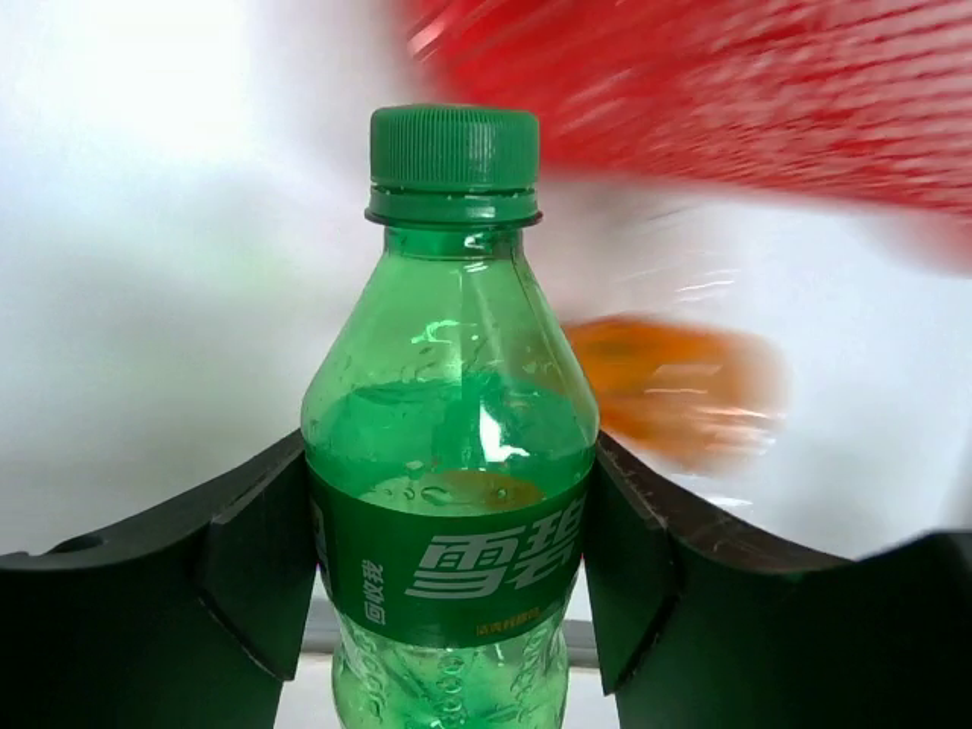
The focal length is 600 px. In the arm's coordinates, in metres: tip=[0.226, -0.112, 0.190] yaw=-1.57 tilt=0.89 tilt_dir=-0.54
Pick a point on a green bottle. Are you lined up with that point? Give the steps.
Green bottle: pixel (450, 413)
Where the gripper would land if lowered straight down: (278, 359)
Gap right in the image ≈ -0.028 m, ignoring height (the point only appears right of the landing spot because of the viewpoint)
Gap up in the image ≈ 0.018 m, ignoring height (the point only appears below the landing spot because of the viewpoint)
Image right, in the arm's axes = (cos(yaw), sin(yaw)) = (cos(-1.57), sin(-1.57)) = (0.001, -1.000)
Image up, in the arm's axes = (-sin(yaw), cos(yaw)) = (1.000, 0.001)
Move = gap right · image right + gap up · image up = -0.028 · (0.001, -1.000) + 0.018 · (1.000, 0.001) = (0.018, 0.028) m
Goal = tip + move = (0.226, -0.112) + (0.018, 0.028) = (0.244, -0.084) m
Distance to move = √(0.018² + 0.028²) = 0.033 m
Lined up (within 0.02 m)? 0.033 ≥ 0.02, so no
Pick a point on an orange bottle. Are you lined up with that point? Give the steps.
Orange bottle: pixel (690, 394)
Where the gripper would land if lowered straight down: (278, 359)
Gap right in the image ≈ 0.160 m
Gap up in the image ≈ -0.015 m
Image right, in the arm's axes = (cos(yaw), sin(yaw)) = (cos(-1.57), sin(-1.57)) = (0.001, -1.000)
Image up, in the arm's axes = (-sin(yaw), cos(yaw)) = (1.000, 0.001)
Move = gap right · image right + gap up · image up = 0.160 · (0.001, -1.000) + (-0.015) · (1.000, 0.001) = (-0.015, -0.160) m
Goal = tip + move = (0.226, -0.112) + (-0.015, -0.160) = (0.211, -0.272) m
Distance to move = √((-0.015)² + (-0.160)²) = 0.161 m
Lined up (within 0.02 m)? 0.161 ≥ 0.02, so no
